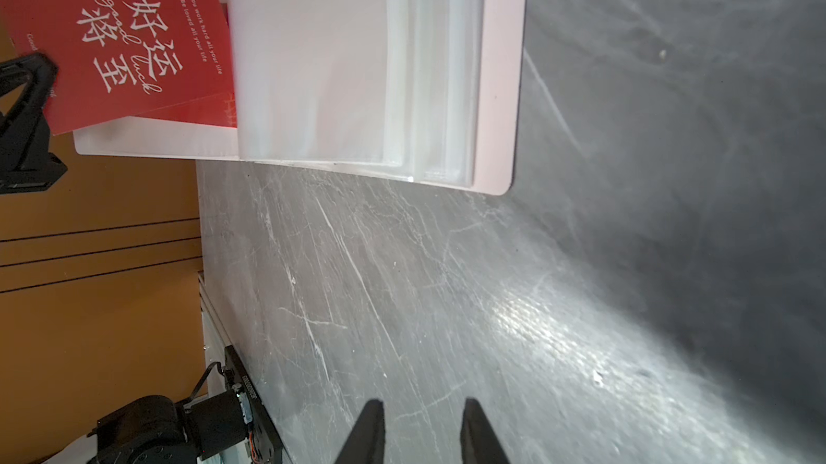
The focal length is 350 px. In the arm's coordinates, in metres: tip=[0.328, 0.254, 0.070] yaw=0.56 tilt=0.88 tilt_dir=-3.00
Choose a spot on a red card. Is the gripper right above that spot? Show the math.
Red card: at (130, 26)
Spot straight below the gripper: (537, 345)
Gap right in the image ≈ -0.289 m
Gap up in the image ≈ 0.157 m
Image right, in the arm's axes = (cos(yaw), sin(yaw)) = (cos(0.56), sin(0.56)) = (0.847, 0.531)
Image up, in the arm's axes = (-sin(yaw), cos(yaw)) = (-0.531, 0.847)
Move = gap right × image right + gap up × image up = -0.289 × (0.847, 0.531) + 0.157 × (-0.531, 0.847) = (-0.328, -0.020) m
New position = tip + move = (0.328, 0.254) + (-0.328, -0.020) = (0.000, 0.234) m
Length of the move = √((-0.328)² + (-0.020)²) = 0.329 m
Lined up (within 0.02 m)? 0.329 ≥ 0.02, so no
